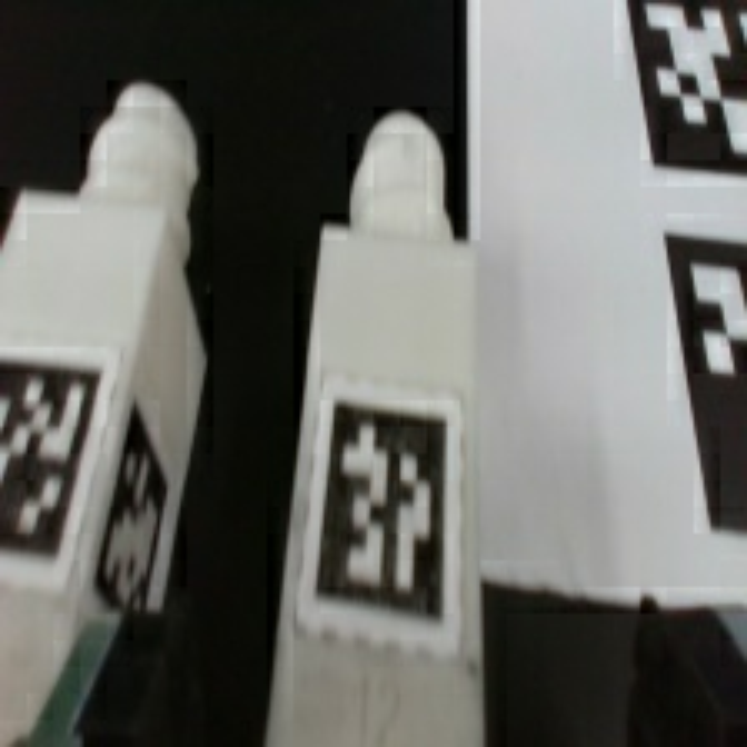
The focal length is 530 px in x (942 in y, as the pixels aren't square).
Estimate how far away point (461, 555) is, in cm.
8.3
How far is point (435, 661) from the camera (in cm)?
7.7
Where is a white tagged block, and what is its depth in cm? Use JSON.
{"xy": [378, 628], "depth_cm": 7.9}
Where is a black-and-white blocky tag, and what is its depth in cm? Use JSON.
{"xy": [708, 278], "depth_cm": 13.9}
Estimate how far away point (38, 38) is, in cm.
17.0
